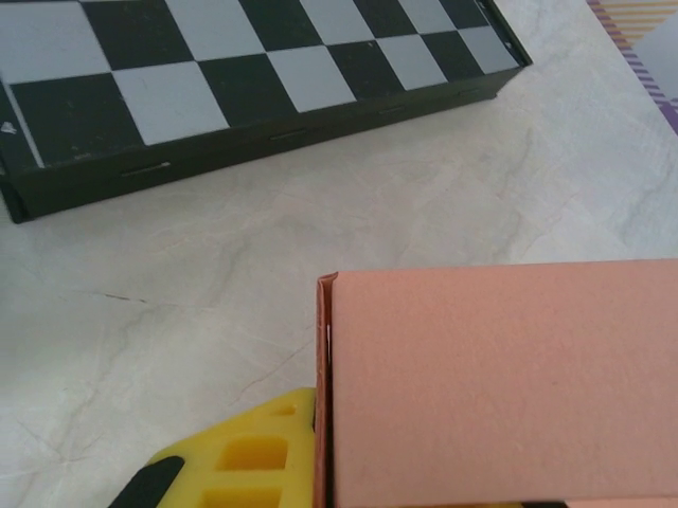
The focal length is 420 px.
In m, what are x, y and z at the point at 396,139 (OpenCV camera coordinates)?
(0.046, -0.083, 0.298)

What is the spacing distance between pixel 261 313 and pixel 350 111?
0.128m

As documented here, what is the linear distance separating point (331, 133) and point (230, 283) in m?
0.115

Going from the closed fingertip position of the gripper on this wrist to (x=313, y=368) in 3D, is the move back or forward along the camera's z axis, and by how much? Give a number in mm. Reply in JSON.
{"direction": "forward", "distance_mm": 125}

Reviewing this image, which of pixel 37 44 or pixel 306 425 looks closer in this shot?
pixel 306 425

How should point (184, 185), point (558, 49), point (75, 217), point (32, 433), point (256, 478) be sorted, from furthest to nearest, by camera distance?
1. point (558, 49)
2. point (184, 185)
3. point (75, 217)
4. point (32, 433)
5. point (256, 478)

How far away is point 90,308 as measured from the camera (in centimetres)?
18.7

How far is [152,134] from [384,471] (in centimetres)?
17.7

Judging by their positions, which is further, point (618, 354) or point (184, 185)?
point (184, 185)

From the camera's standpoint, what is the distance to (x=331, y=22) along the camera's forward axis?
253 mm

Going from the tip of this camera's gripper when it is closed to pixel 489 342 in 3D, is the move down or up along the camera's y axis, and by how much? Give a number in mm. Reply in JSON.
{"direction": "up", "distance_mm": 22}

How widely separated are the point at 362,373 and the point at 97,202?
191 mm

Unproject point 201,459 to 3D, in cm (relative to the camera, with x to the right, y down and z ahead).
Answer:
(-1.9, 3.0, 6.1)

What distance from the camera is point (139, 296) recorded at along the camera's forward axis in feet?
0.646

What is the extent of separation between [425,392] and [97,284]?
0.590ft

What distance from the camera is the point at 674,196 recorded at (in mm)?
425

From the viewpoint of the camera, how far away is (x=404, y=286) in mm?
72

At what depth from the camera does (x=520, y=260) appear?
0.305m

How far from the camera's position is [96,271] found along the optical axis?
193mm

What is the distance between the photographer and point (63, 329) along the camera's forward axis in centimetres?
18.0

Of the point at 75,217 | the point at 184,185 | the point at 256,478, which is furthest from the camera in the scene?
the point at 184,185

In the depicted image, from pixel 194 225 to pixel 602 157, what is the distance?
384 mm

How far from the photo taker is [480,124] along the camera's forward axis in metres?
0.340

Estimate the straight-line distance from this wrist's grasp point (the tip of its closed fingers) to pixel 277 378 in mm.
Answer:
122

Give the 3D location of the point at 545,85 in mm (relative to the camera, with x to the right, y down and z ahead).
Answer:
(206, -165, 400)

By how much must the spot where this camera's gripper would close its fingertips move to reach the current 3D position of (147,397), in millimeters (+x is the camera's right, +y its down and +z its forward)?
(-83, 28, 91)
